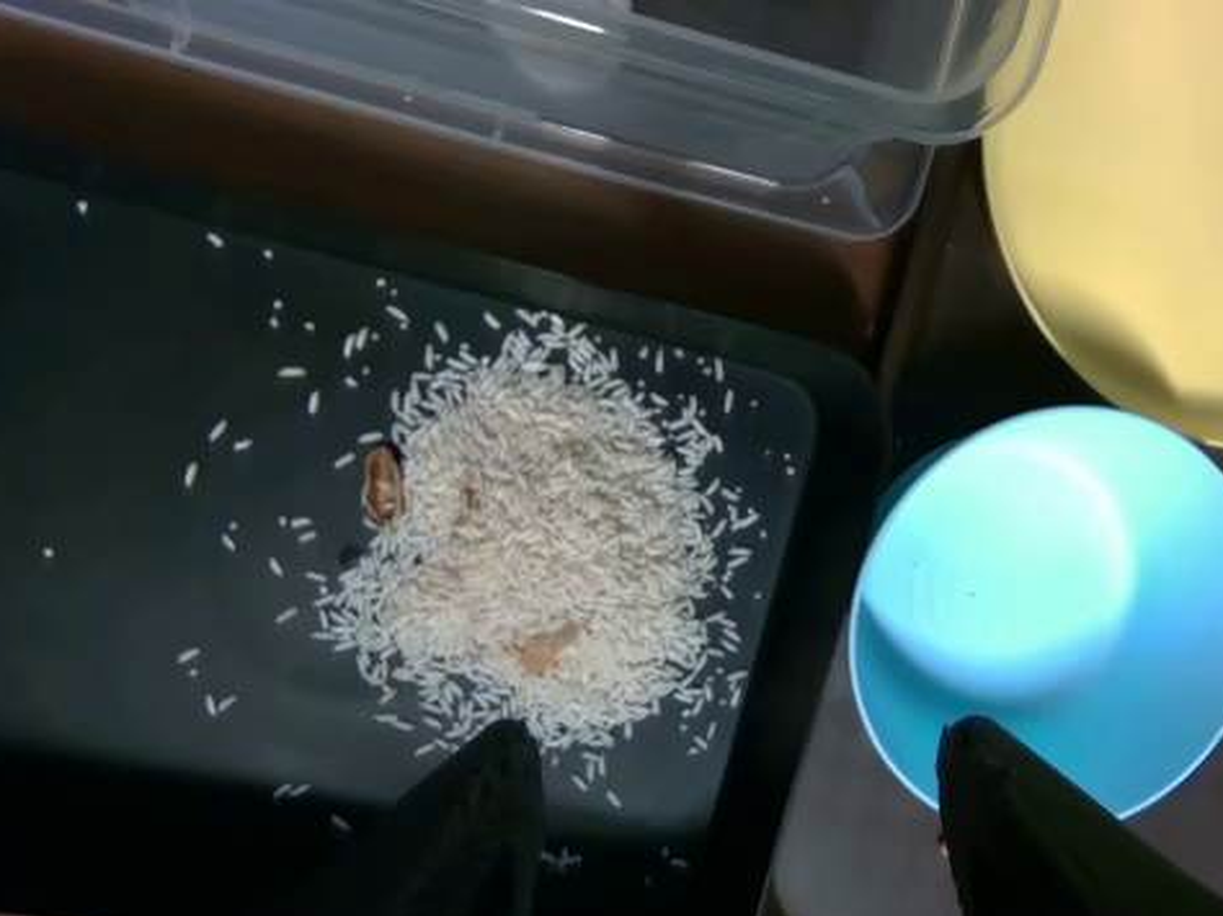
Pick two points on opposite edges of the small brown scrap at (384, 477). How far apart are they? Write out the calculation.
Actual size ≈ 2.2 cm
Endpoints: (384, 447), (384, 525)
Apparent size = 525 - 447 = 78 px
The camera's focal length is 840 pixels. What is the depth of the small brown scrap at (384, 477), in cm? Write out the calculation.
Depth = focal length · actual size / apparent size = 840 · 2.2 / 78 = 23.7 cm
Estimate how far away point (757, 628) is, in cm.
26.3
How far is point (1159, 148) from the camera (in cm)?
25.8
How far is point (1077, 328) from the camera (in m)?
0.260
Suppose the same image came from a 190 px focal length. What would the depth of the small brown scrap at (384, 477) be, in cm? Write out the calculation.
Depth = focal length · actual size / apparent size = 190 · 2.2 / 78 = 5.4 cm
